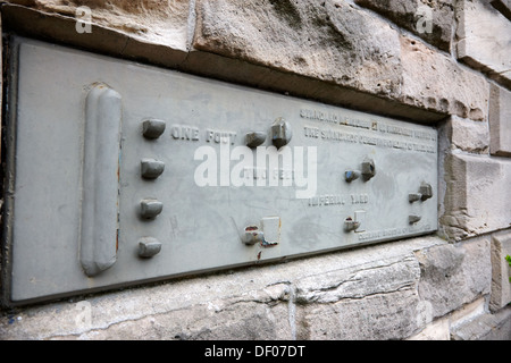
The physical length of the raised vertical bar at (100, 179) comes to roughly 378 millimeters.
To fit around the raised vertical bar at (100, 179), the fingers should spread 68 millimeters.
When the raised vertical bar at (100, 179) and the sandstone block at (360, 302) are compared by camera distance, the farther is the sandstone block.
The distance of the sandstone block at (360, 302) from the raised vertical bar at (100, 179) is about 803 millimeters.
